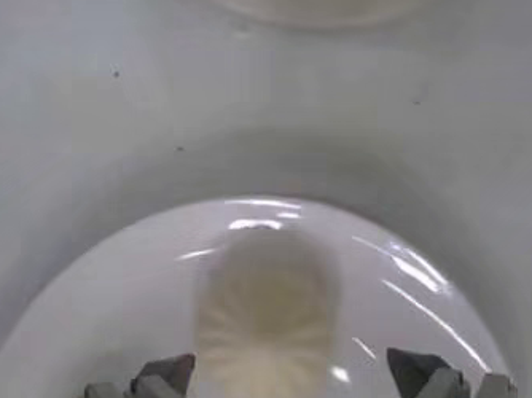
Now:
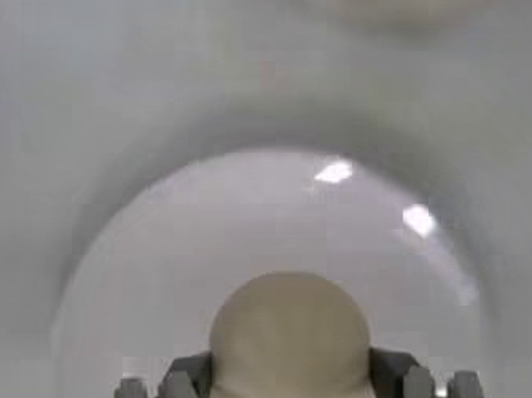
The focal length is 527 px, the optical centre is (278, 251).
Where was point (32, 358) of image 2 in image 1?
out of view
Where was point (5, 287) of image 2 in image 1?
out of view
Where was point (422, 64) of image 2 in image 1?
[393, 76]
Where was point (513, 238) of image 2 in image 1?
[526, 270]
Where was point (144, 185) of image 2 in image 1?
[72, 254]
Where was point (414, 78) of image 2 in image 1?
[385, 94]
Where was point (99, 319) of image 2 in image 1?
out of view
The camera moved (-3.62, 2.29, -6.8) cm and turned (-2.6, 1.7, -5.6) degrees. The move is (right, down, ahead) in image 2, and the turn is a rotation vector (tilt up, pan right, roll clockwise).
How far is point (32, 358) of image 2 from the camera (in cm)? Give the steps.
Same point in image 1: out of view, so can't triangulate
Depth ≈ 37.2 cm
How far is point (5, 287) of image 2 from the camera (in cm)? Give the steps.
Same point in image 1: out of view, so can't triangulate
Depth ≈ 37.0 cm
